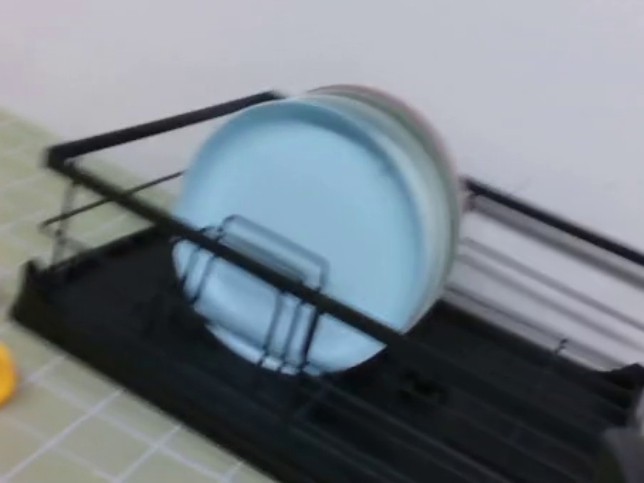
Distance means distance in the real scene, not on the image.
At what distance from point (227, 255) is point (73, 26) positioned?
0.47 m

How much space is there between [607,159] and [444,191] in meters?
0.17

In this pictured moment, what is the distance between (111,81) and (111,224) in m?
0.21

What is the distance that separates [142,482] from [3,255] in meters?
0.25

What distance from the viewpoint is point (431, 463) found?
559 millimetres

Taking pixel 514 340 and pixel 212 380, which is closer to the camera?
pixel 212 380

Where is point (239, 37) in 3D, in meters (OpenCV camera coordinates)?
(-0.076, -0.188, 0.796)

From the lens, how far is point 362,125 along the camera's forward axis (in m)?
0.57

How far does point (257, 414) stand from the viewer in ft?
1.80

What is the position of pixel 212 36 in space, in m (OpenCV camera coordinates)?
(-0.102, -0.192, 0.808)

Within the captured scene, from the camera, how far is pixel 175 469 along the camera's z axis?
51.5 cm

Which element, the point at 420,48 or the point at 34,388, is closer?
the point at 34,388

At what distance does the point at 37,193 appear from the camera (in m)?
0.75

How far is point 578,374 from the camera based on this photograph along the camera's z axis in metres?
0.72

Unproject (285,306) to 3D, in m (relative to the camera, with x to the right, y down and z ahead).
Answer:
(-0.025, 0.045, 0.586)

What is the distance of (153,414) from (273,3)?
0.40 meters

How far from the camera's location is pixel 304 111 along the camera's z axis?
1.934ft

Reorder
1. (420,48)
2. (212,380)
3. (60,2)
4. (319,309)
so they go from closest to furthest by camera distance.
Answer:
1. (319,309)
2. (212,380)
3. (420,48)
4. (60,2)

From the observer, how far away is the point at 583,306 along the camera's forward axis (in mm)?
739

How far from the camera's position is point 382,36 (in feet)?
2.42

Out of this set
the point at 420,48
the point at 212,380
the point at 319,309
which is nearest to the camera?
the point at 319,309

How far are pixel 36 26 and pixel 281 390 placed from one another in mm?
528

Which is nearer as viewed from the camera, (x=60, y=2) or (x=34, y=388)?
(x=34, y=388)
